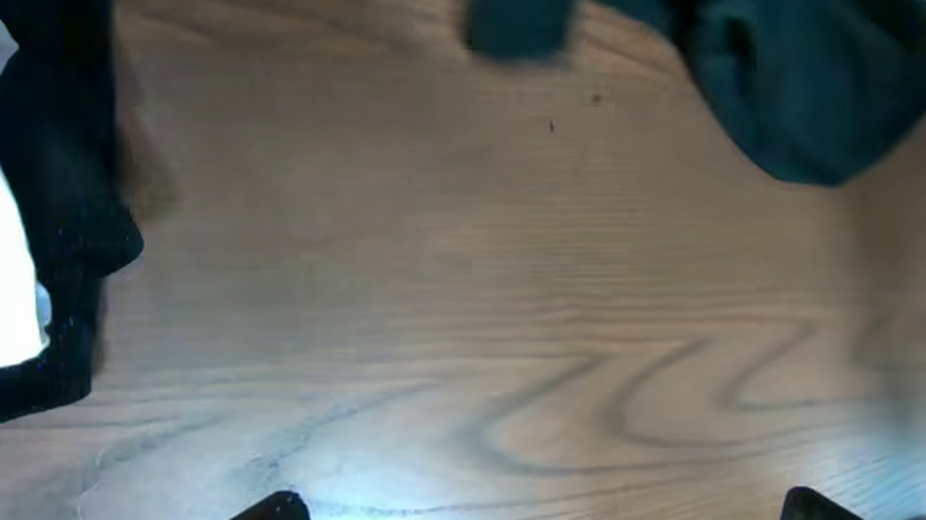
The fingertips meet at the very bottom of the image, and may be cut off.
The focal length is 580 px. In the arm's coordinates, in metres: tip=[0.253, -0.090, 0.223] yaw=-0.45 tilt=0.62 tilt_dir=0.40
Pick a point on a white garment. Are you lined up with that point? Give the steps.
White garment: pixel (0, 289)
Spot straight below the gripper: (343, 373)
Offset right in the picture ≈ -0.116 m
Offset up in the picture ≈ 0.040 m
Picture right, in the arm's axes = (cos(yaw), sin(yaw)) = (cos(-0.45), sin(-0.45)) = (0.900, -0.435)
Picture up, in the arm's axes = (-sin(yaw), cos(yaw)) = (0.435, 0.900)
Move = offset right · picture right + offset up · picture up = -0.116 · (0.900, -0.435) + 0.040 · (0.435, 0.900) = (-0.087, 0.086) m
Target = tip + move = (0.253, -0.090) + (-0.087, 0.086) = (0.166, -0.004) m
Length of the move = √((-0.087)² + 0.086²) = 0.122 m
Lined up (within 0.02 m)? 0.122 ≥ 0.02, so no
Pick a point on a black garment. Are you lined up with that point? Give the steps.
Black garment: pixel (823, 66)
Spot straight below the gripper: (343, 373)
Offset right in the picture ≈ 0.327 m
Offset up in the picture ≈ 0.215 m
Picture right, in the arm's axes = (cos(yaw), sin(yaw)) = (cos(-0.45), sin(-0.45)) = (0.900, -0.435)
Picture up, in the arm's axes = (-sin(yaw), cos(yaw)) = (0.435, 0.900)
Move = offset right · picture right + offset up · picture up = 0.327 · (0.900, -0.435) + 0.215 · (0.435, 0.900) = (0.388, 0.051) m
Target = tip + move = (0.253, -0.090) + (0.388, 0.051) = (0.641, -0.039) m
Length of the move = √(0.388² + 0.051²) = 0.391 m
Lined up (within 0.02 m)? 0.391 ≥ 0.02, so no
